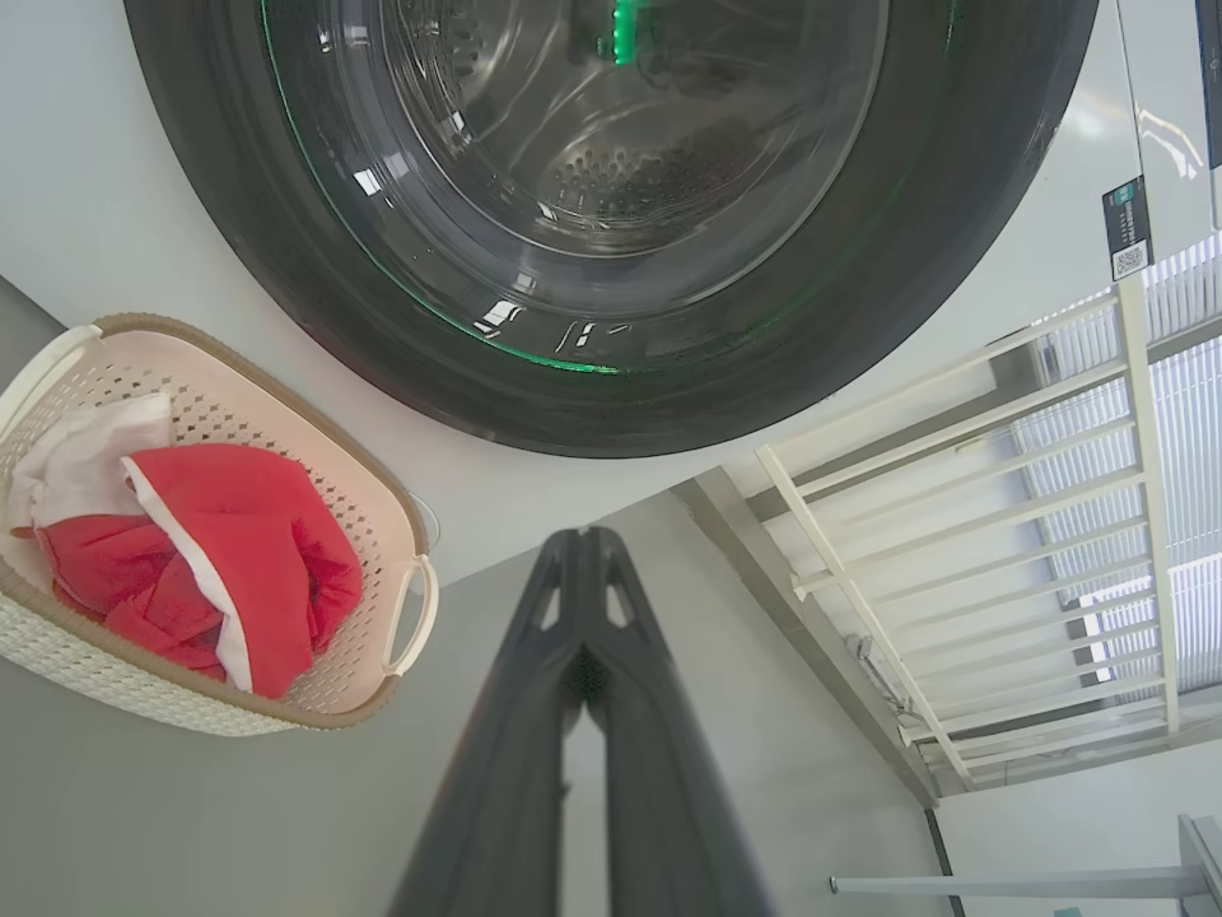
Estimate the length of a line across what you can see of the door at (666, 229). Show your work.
True size ~ 44.9 cm
Edge pixels: (219, 229), (1002, 229)
Apparent size = 1002 - 219 = 783 px
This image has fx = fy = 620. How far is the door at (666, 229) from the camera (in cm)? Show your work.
Distance = focal length * true size / apparent size = 620 * 44.9 / 783 = 35.6 cm
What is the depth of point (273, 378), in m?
0.472
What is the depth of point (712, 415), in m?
0.428
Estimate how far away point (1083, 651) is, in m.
1.957
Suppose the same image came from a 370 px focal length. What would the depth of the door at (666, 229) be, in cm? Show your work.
Distance = focal length * true size / apparent size = 370 * 44.9 / 783 = 21.2 cm
